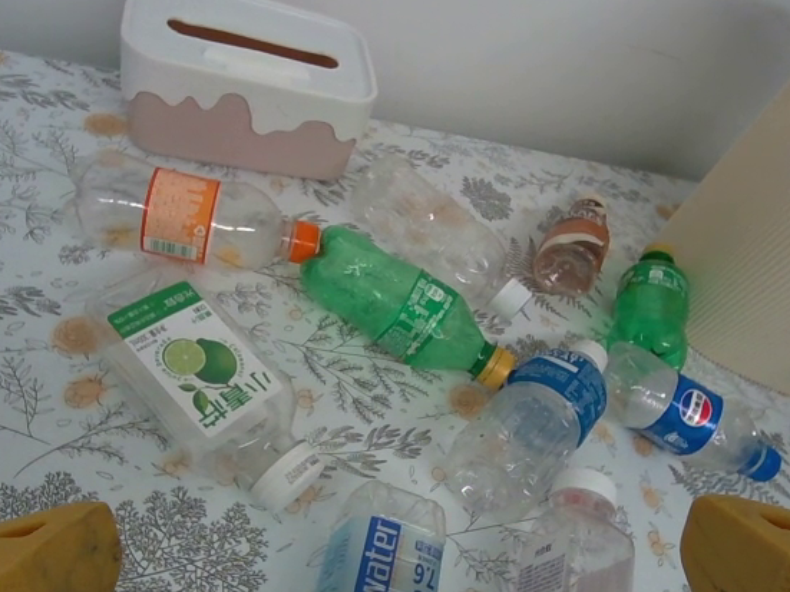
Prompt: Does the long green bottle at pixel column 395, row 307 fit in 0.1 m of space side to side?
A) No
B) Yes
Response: B

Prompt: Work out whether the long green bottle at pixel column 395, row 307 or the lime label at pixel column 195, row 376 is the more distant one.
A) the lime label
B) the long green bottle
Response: B

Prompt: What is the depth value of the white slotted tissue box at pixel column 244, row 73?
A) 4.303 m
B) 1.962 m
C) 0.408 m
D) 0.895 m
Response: C

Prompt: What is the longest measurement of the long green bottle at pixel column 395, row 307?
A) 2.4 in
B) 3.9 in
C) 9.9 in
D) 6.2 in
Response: D

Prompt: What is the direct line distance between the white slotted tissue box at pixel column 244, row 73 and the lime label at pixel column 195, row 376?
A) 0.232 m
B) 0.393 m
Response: A

